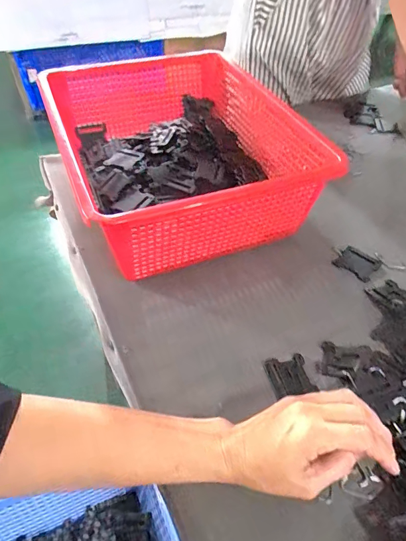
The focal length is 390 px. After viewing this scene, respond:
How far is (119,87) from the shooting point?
664 mm

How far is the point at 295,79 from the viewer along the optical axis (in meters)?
0.79

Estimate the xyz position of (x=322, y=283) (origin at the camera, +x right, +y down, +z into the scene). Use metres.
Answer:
(0.150, 0.016, 0.485)

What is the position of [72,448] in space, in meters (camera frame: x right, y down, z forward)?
(-0.098, 0.134, 0.291)

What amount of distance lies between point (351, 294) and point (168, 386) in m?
0.25

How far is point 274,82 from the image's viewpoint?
0.80 m

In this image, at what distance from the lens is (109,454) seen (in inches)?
11.73

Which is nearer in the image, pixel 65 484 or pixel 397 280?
pixel 65 484

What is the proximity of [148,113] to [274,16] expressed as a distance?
285 millimetres

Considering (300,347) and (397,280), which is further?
(397,280)

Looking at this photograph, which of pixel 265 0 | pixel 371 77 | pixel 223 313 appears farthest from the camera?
pixel 371 77

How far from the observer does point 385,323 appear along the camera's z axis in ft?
1.46

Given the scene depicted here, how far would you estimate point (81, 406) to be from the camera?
1.035 feet

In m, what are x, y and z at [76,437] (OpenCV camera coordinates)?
(-0.096, 0.127, 0.293)

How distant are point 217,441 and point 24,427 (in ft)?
0.48

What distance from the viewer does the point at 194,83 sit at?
0.72m

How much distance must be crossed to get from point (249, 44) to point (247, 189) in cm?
49.2

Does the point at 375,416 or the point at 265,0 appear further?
the point at 265,0

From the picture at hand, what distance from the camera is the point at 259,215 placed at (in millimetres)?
471

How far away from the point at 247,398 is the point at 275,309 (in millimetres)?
118

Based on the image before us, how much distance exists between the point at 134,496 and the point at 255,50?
776 millimetres

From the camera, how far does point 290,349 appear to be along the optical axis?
425 mm

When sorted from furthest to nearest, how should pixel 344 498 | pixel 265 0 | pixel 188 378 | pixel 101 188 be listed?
pixel 265 0 > pixel 101 188 > pixel 188 378 > pixel 344 498
